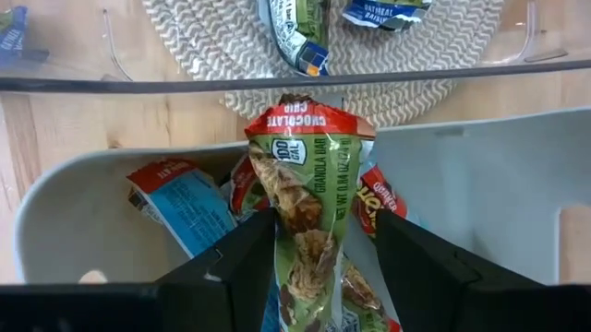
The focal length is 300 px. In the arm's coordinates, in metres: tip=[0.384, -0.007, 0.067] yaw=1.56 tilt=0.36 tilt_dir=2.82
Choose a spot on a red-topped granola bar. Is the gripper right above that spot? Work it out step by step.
Red-topped granola bar: at (307, 199)
Where the gripper would land: (325, 220)
Error right in the image: about -0.009 m
Error up in the image: about 0.010 m
Image right, in the arm's axes = (cos(yaw), sin(yaw)) = (cos(1.56), sin(1.56)) = (0.011, 1.000)
Image up, in the arm's axes = (-sin(yaw), cos(yaw)) = (-1.000, 0.011)
Move = error right * image right + error up * image up = -0.009 * (0.011, 1.000) + 0.010 * (-1.000, 0.011) = (-0.010, -0.009) m
Goal = tip + move = (0.384, -0.007) + (-0.010, -0.009) = (0.374, -0.016) m
Length of the move = sqrt((-0.010)^2 + (-0.009)^2) = 0.013 m
Lined up (within 0.02 m)? 0.013 < 0.02, so yes
